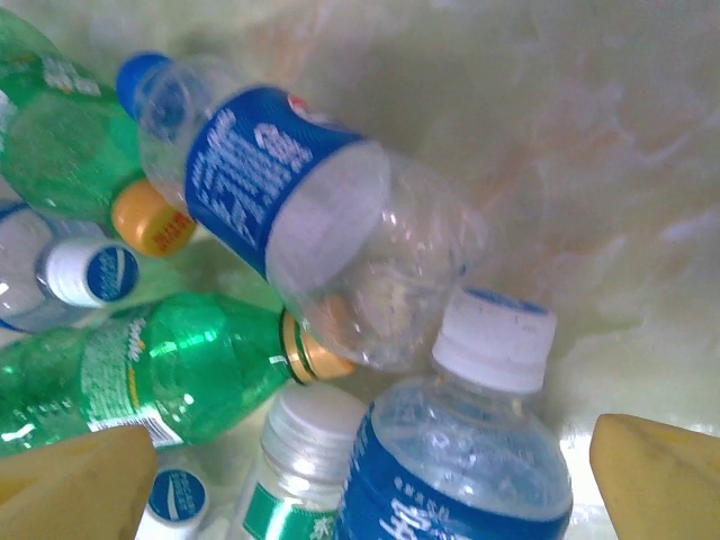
If the blue-capped bottle at (363, 241) were pushed directly away from the green bottle at (181, 366), would it move to the left or right in the image? Answer in JSON. -> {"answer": "right"}
A crop window is centered on the green bottle at (181, 366). To re-center it on the blue-capped bottle at (363, 241), which way should it slide, left or right? Answer in JSON. -> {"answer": "right"}
